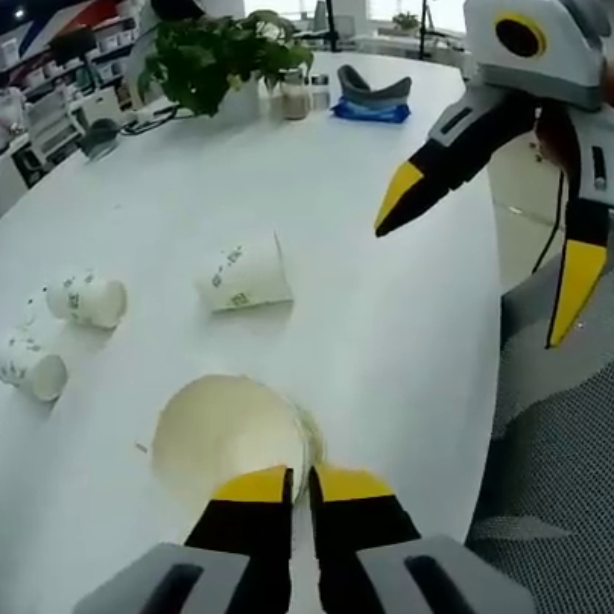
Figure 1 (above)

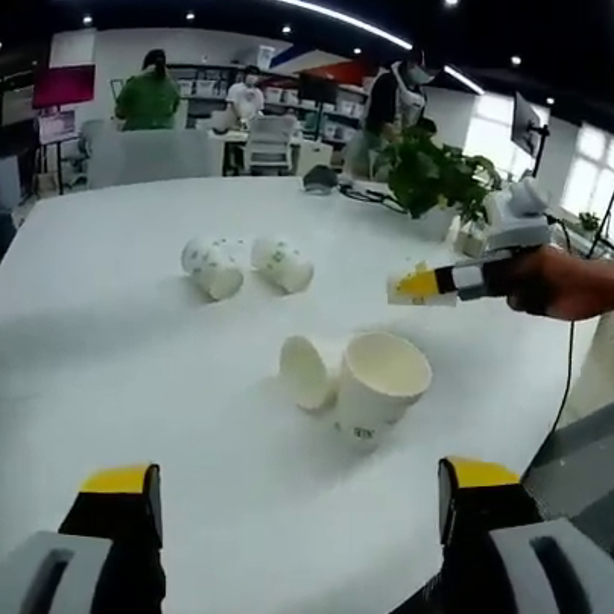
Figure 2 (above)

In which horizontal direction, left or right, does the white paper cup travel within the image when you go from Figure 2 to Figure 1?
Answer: Left.
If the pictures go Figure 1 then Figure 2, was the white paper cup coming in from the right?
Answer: No.
